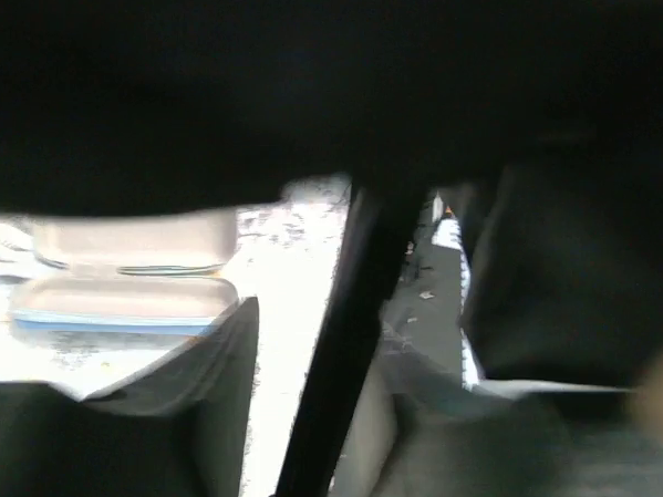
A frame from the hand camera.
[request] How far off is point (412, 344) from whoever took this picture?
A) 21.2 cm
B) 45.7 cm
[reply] B)
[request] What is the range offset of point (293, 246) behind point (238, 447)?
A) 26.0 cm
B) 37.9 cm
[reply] B)
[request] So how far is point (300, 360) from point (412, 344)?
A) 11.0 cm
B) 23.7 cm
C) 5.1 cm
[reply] A)
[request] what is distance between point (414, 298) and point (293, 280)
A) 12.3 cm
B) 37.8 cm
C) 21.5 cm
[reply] A)
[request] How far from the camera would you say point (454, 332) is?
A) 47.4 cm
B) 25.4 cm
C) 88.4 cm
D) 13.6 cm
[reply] A)
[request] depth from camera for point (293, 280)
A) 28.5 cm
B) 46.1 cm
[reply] B)
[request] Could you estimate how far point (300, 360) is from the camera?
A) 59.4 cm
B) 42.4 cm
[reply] B)
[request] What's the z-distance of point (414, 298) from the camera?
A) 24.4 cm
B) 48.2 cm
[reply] B)
